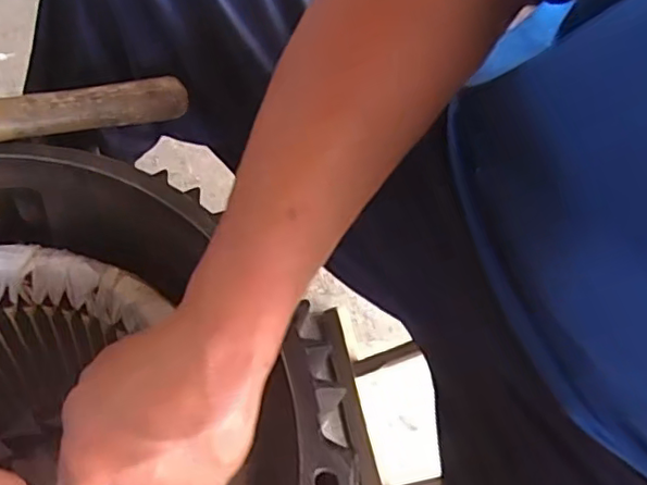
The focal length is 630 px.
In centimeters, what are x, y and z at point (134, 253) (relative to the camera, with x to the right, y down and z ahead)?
(-12.8, 0.8, 41.1)

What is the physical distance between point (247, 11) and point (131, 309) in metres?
0.220

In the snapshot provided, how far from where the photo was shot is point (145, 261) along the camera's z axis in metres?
0.413

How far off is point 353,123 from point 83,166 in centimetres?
17.5

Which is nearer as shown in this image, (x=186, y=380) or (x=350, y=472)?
(x=186, y=380)

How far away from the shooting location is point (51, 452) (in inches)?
26.13

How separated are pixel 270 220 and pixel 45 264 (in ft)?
0.676

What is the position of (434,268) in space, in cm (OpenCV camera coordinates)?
(6.5, 1.5, 41.9)

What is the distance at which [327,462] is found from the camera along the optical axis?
1.018ft

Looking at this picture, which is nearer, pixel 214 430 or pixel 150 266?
pixel 214 430

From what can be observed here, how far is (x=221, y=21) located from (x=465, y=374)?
0.279 metres

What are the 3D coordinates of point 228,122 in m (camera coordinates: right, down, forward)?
(-0.075, -0.094, 0.487)

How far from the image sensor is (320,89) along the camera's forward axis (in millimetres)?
297

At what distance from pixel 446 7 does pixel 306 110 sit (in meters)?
0.079

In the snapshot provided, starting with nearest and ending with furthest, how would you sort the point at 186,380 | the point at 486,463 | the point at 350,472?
the point at 186,380
the point at 350,472
the point at 486,463

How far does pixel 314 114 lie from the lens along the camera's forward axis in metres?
0.294

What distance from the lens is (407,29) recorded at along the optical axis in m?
0.295

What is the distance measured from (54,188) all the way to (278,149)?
6.90 inches

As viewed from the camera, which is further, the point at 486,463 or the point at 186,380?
the point at 486,463

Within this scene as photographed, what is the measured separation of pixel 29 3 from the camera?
39.44 inches

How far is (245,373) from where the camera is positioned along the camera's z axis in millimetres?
284

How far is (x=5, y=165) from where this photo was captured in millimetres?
367

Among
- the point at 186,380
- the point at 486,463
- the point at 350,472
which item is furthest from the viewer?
the point at 486,463
